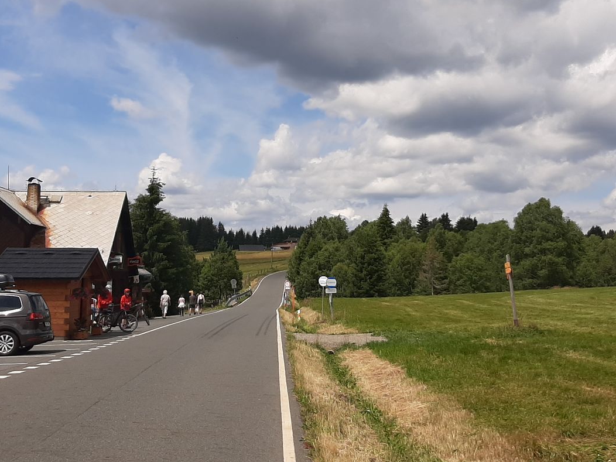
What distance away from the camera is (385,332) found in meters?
28.7

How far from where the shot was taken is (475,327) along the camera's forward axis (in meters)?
31.4

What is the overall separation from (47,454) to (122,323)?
2836 cm

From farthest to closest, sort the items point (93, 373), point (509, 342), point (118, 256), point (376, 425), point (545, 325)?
point (118, 256), point (545, 325), point (509, 342), point (93, 373), point (376, 425)

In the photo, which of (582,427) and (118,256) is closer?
(582,427)

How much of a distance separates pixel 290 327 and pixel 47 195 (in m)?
23.9

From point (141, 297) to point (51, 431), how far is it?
52.2 metres

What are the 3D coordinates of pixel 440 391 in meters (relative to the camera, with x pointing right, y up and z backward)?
(2.28, -2.74, -13.28)

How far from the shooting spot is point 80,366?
18083 mm

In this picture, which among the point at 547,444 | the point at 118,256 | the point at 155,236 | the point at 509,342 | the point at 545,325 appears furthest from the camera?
the point at 155,236

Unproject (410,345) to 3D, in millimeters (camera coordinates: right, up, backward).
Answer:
(2888, -3207, -21803)

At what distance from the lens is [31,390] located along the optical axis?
13.5 meters

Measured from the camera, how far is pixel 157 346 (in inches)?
961

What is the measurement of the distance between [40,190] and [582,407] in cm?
4566

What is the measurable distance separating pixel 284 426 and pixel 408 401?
124 inches

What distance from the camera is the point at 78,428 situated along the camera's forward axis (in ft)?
31.5

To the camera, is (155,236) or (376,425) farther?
(155,236)

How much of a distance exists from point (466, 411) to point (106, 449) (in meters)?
5.30

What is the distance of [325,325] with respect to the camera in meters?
37.4

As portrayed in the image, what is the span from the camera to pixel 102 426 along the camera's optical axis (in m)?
9.78

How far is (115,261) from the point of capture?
45.8 m

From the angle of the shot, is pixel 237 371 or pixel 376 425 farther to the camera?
pixel 237 371

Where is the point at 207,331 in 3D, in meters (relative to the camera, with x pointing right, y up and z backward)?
(-4.31, -4.28, -33.40)
